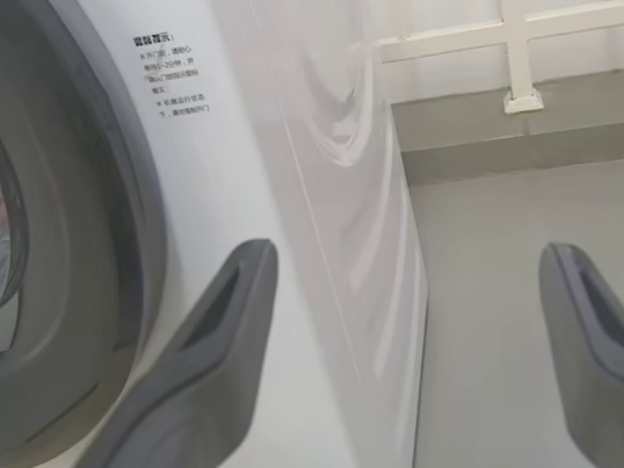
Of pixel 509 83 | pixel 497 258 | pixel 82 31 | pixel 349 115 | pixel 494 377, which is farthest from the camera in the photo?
pixel 509 83

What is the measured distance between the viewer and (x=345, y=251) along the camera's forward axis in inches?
20.66

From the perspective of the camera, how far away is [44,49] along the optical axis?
331 millimetres

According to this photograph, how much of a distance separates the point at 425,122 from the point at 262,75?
3.024 feet

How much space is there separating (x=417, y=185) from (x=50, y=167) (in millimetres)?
920

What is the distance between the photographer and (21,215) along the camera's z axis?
1.362 ft

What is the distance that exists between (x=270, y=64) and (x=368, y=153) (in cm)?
24.1

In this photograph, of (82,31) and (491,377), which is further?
(491,377)

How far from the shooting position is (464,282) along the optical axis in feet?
3.107

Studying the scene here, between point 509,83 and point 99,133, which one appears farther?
point 509,83

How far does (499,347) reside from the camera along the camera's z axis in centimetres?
81.4

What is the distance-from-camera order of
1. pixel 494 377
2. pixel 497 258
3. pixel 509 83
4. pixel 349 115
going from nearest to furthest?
pixel 349 115 → pixel 494 377 → pixel 497 258 → pixel 509 83

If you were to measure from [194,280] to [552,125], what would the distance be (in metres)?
0.899

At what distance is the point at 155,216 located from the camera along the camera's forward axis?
0.399 m

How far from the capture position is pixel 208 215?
15.97 inches

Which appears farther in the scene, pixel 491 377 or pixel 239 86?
pixel 491 377

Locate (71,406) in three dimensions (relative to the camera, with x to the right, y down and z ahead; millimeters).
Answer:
(-159, 114, 465)

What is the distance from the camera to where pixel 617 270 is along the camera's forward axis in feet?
2.876

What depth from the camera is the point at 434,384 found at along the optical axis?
2.594 ft

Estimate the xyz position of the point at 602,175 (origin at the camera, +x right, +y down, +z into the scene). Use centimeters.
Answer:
(50.0, -10.1, 110.5)

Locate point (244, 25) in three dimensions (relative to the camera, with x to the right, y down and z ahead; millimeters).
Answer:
(-38, -117, 373)

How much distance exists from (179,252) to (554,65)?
1.085 meters

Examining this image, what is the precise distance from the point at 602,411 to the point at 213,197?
0.335 m
